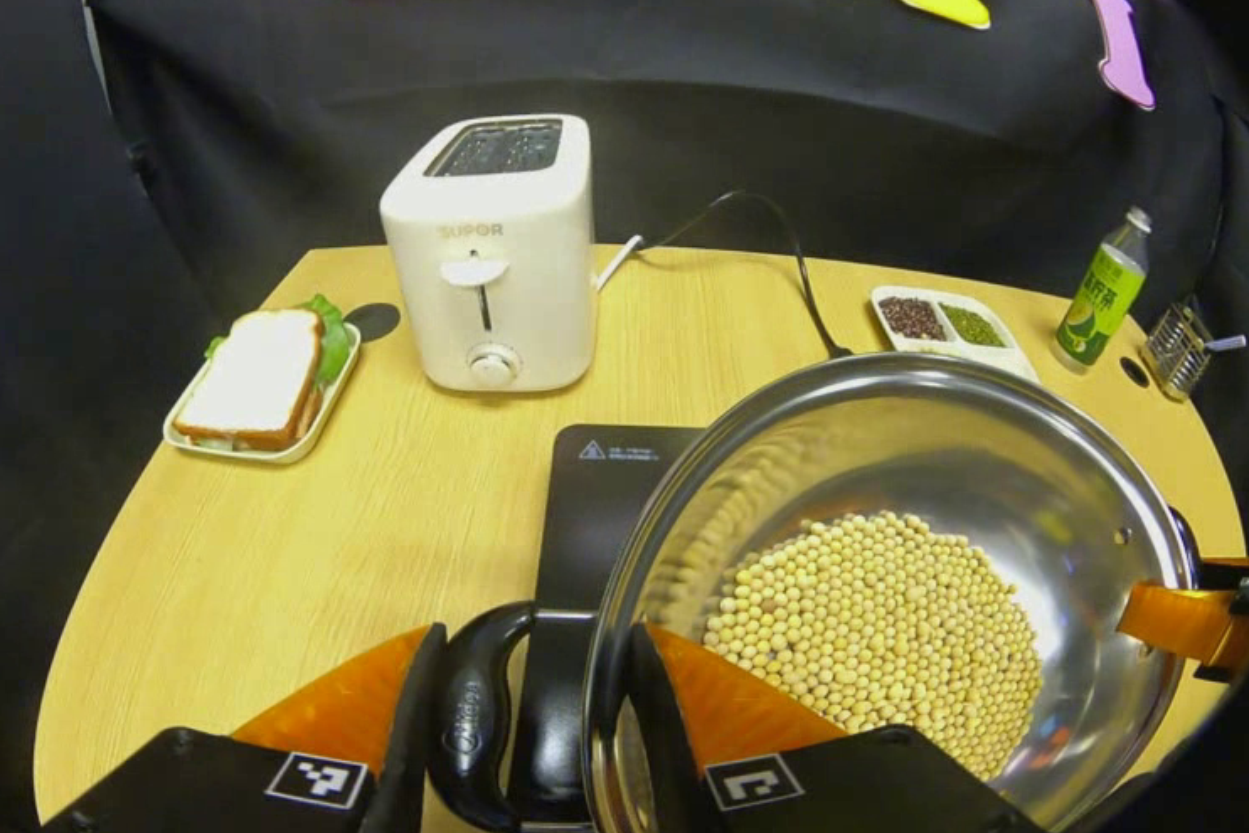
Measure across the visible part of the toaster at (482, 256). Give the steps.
True size ≈ 11.3 cm
Endpoints: (392, 262), (594, 250)
Size in the image = √((594 − 392)² + (262 − 250)²) = 202 px
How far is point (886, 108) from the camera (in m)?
0.399
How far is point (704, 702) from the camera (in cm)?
9.3
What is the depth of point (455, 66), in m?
0.411
